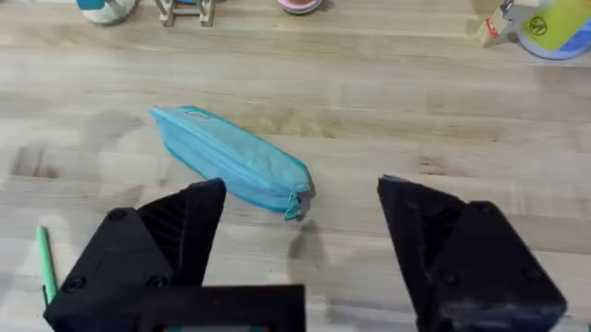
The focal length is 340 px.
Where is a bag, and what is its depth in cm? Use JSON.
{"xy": [228, 155], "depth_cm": 39.5}
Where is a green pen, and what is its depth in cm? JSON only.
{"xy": [50, 284], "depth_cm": 45.0}
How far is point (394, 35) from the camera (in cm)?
53.7
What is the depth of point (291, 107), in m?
0.512
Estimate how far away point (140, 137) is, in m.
0.513
